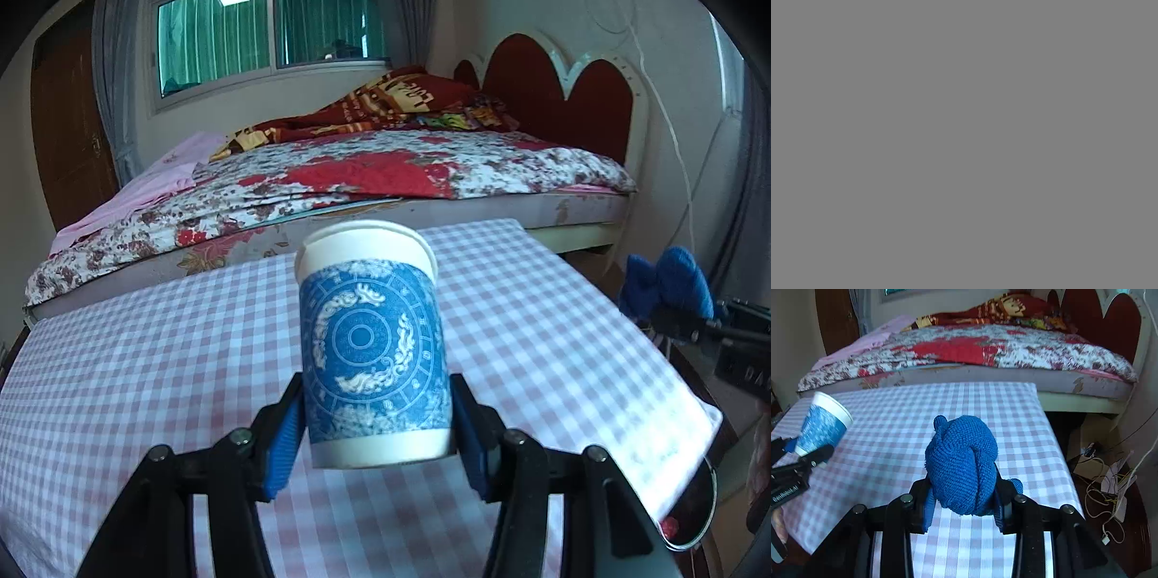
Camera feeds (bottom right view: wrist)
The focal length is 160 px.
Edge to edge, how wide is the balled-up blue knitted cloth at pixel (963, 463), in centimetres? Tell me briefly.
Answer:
Somewhere near 4.1 cm.
